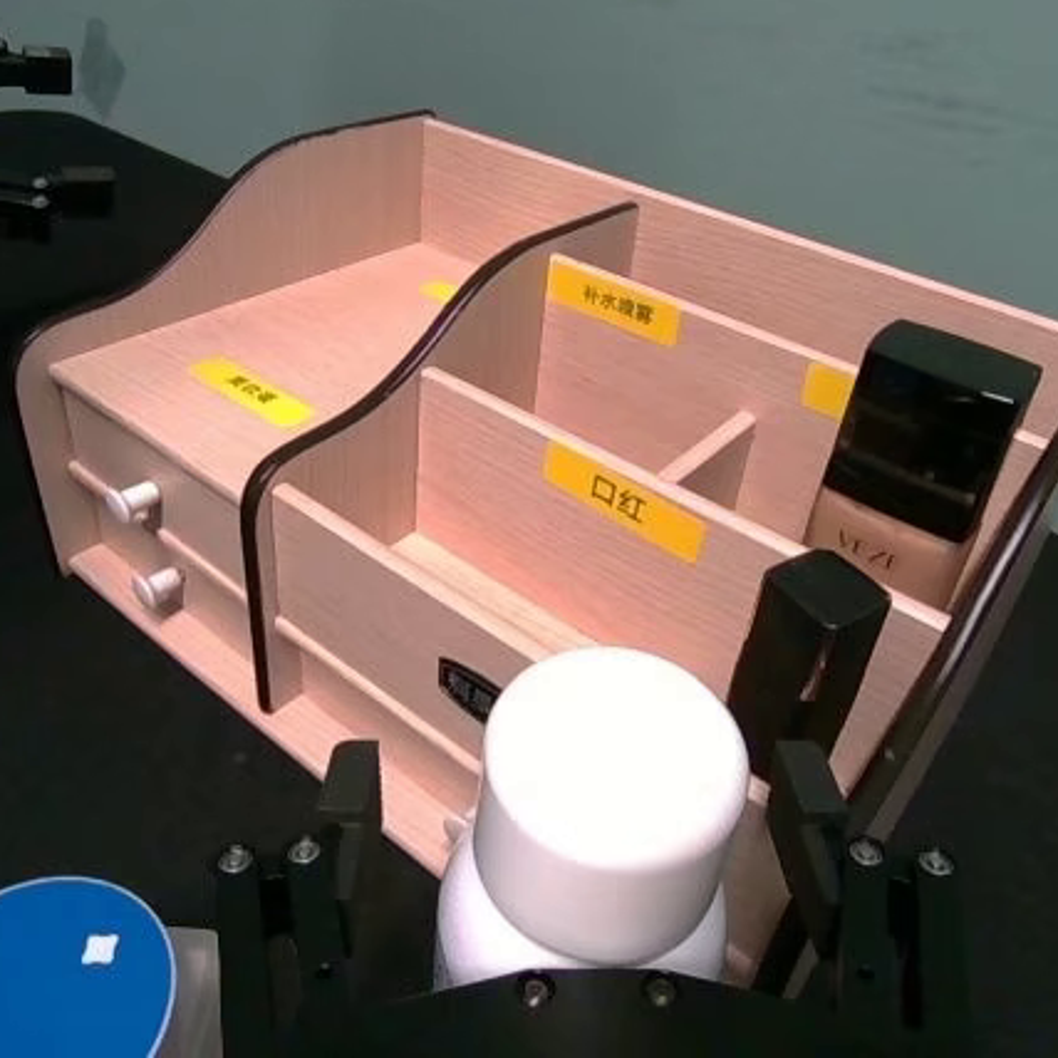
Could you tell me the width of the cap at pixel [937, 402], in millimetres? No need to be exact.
about 35 millimeters
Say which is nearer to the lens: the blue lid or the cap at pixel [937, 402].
the blue lid
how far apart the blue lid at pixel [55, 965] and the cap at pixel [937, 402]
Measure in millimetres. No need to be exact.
about 218 millimeters
